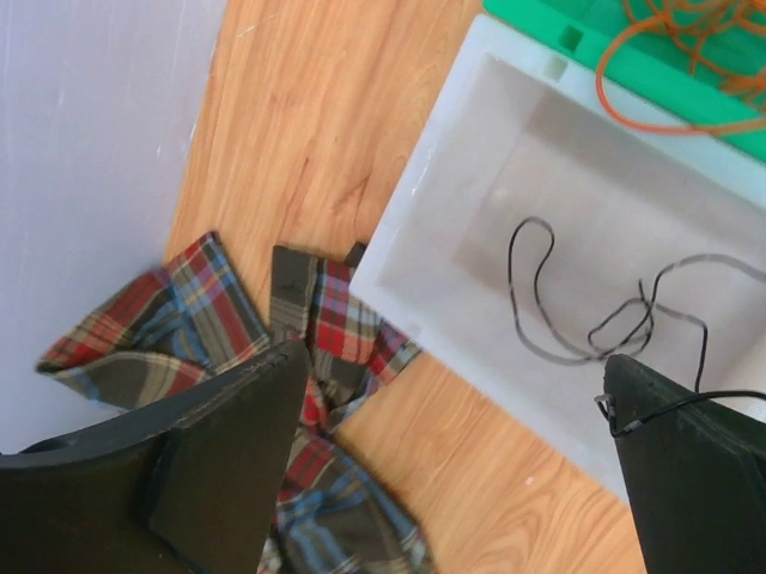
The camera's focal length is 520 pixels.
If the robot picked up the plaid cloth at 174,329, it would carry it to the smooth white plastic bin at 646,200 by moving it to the right in the frame.
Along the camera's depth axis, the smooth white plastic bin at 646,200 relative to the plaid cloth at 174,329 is closer.
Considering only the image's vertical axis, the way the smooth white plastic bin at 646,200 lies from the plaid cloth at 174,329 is up.
